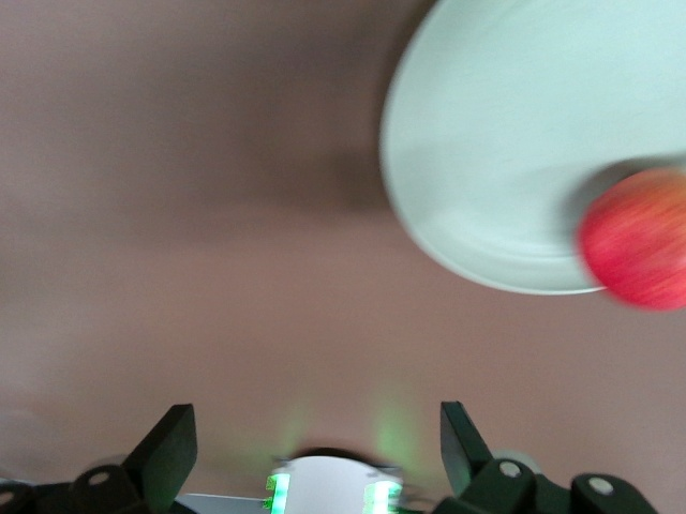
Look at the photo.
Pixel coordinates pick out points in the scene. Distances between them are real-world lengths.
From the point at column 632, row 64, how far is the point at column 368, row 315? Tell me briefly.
Looks like 10.2 inches.
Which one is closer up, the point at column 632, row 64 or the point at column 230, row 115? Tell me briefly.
The point at column 632, row 64.
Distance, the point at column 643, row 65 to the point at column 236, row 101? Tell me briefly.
Best guess: 9.0 inches.
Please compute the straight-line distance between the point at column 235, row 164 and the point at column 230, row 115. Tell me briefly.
Roughly 1.4 inches.
